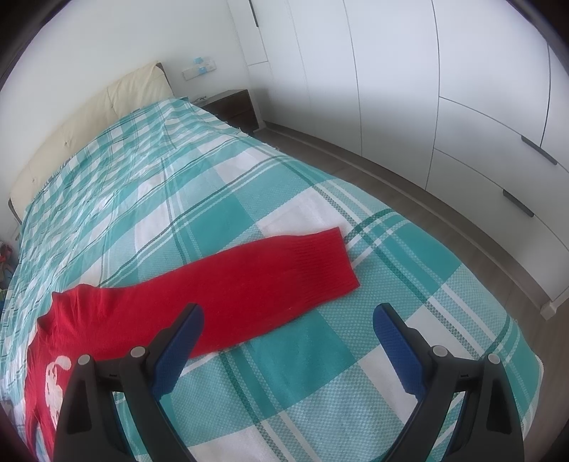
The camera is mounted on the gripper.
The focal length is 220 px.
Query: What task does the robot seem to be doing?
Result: It seems to be handling or folding a piece of clothing laid out on a bed.
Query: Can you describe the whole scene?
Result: A bedroom is seen from above a bed with a plaid teal and white cover. A red garment lies on the bed with one sleeve stretched out, and two black gripper fingers reach in from the bottom edge. Behind the bed are pale walls, white cabinet panels and a dark piece of furniture.
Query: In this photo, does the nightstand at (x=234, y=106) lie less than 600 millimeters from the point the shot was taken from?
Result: no
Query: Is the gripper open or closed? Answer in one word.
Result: Open
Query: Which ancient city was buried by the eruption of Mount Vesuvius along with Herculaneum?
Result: Pompeii was buried by the eruption in 79 AD.
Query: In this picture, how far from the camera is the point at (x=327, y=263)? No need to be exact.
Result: Maybe 198 millimeters.
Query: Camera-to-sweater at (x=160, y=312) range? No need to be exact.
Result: Close to 204 millimeters.
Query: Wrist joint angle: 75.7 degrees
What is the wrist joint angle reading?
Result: 75.7 degrees
